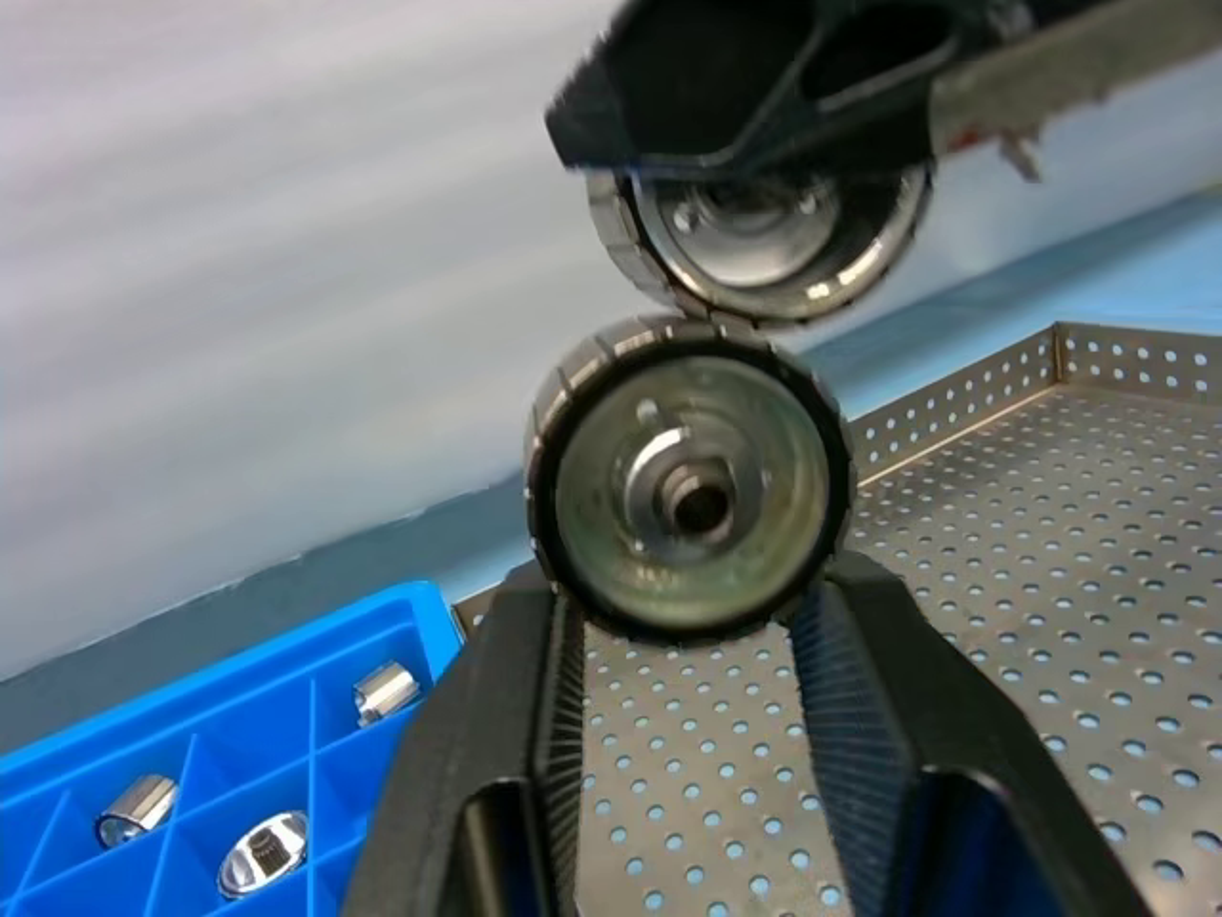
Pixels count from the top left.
> Which way must the camera pan, left or right, for the perforated steel tray located at [1041, 495] to arrive at the middle of the frame?
right
> For the quickest grab of the perforated steel tray located at [1041, 495], should the gripper parked at the right or left edge of the picture be used?
right
